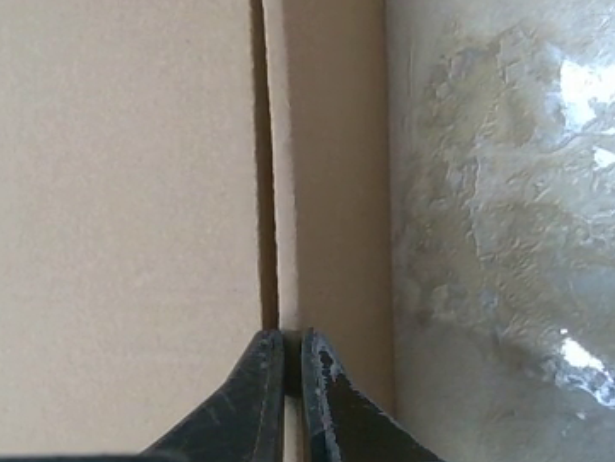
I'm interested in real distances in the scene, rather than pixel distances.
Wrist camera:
Q1. I'm wondering how far the spot at pixel x=147, y=312 is from the spot at pixel x=67, y=57.
A1. 71 mm

Q2. The spot at pixel x=450, y=381 — depth?
A2. 183 mm

Q3. Please report the distance between the lens and the spot at pixel x=125, y=171.
A3. 170 mm

